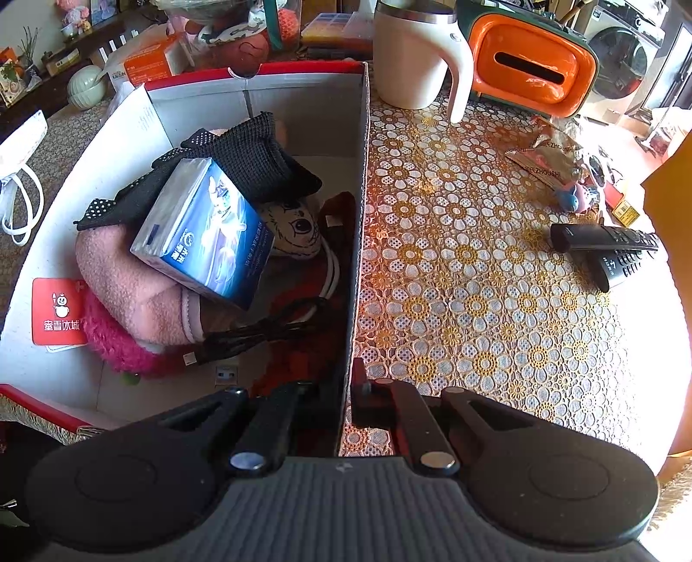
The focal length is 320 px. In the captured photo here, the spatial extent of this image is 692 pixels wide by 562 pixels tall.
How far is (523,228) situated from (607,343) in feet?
0.397

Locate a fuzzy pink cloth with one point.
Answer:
(130, 285)

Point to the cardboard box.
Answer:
(255, 93)

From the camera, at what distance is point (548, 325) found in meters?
0.203

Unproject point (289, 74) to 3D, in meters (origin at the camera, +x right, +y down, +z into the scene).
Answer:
(-0.047, -0.171, 0.208)

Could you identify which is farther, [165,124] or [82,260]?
[165,124]

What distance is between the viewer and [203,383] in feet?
0.644

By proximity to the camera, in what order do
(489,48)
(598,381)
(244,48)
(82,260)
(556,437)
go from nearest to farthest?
1. (556,437)
2. (82,260)
3. (598,381)
4. (489,48)
5. (244,48)

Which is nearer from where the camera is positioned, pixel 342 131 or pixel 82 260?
pixel 82 260

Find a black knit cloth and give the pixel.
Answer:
(255, 151)

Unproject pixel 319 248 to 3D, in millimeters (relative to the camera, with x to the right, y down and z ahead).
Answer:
(-19, -29, 206)

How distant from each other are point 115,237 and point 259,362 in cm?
11.7

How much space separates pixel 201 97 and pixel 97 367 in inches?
9.74

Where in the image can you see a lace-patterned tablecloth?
(467, 277)

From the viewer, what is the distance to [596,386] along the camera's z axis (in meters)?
0.180

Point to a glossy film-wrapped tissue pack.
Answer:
(203,234)

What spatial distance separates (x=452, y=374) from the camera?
19.0 cm

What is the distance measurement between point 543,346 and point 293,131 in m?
0.264

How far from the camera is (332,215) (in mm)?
213

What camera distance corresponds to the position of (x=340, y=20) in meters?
0.328

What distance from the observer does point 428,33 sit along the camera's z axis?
0.218 meters

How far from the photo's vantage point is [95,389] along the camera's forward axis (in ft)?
0.614
